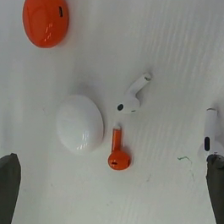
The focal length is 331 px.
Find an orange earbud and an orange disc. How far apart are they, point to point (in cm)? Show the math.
Orange earbud: at (117, 150), depth ~ 25.0 cm
Orange disc: at (45, 16), depth ~ 26.1 cm
Difference across the image ~ 11.9 cm
Depth difference = 26.1 - 25.0 = 1.1 cm
Distance = sqrt(difference across the image**2 + depth difference**2) = sqrt(11.9**2 + 1.1**2) = 12.0 cm
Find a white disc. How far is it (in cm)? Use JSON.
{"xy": [80, 122], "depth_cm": 25.4}
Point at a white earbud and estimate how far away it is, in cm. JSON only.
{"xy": [135, 91], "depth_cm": 22.4}
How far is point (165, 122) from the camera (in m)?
0.216
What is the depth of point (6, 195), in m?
0.130
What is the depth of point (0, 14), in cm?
35.5
